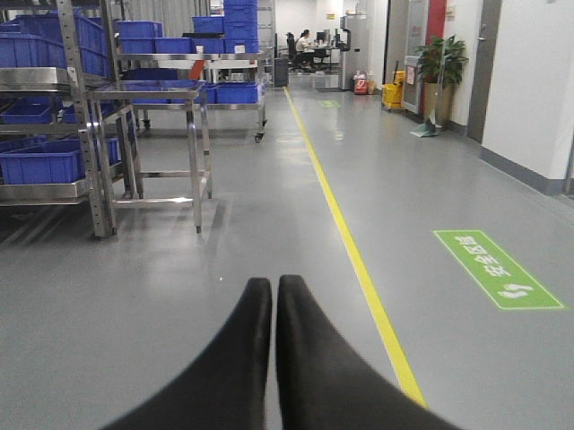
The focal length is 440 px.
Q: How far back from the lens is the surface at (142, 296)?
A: 1.84m.
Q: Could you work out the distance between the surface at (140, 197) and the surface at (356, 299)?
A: 1.73m or so.
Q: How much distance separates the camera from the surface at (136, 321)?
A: I'd say 1.68m.
